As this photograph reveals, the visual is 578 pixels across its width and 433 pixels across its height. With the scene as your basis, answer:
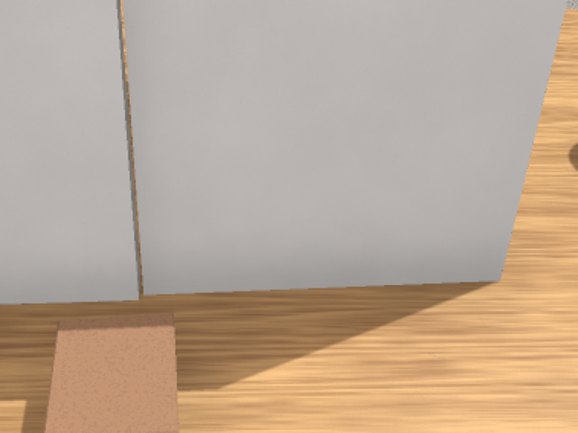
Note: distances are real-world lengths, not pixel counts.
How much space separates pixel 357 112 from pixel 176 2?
91 mm

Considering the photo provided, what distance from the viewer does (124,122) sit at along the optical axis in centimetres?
33.3

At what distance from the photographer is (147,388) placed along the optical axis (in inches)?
11.86

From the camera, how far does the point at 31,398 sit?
336 millimetres

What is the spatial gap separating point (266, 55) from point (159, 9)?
47 millimetres

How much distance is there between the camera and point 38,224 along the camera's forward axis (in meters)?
0.357

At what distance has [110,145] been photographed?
338mm

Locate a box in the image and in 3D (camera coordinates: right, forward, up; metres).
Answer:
(113, 407), at (-0.063, 0.293, -0.069)

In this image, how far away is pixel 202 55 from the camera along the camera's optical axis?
1.077ft

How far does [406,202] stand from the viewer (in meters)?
0.381

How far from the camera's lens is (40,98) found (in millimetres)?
323

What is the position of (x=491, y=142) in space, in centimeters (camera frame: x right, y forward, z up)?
(9.3, 36.8, 3.4)

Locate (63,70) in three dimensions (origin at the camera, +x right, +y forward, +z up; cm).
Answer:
(-8.9, 31.8, 5.8)
